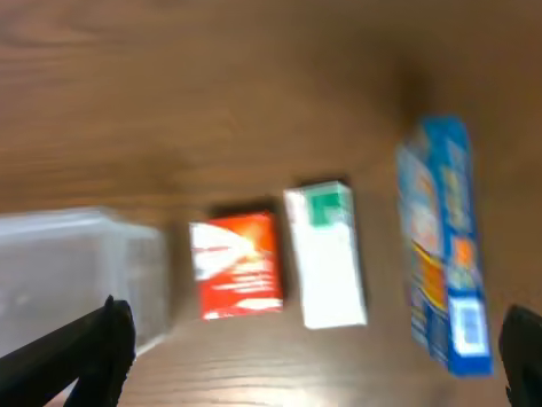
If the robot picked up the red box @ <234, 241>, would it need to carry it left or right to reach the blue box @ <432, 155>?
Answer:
right
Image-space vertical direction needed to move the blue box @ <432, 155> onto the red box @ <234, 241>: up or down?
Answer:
down
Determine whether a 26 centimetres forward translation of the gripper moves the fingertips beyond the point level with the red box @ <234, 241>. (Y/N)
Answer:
Y
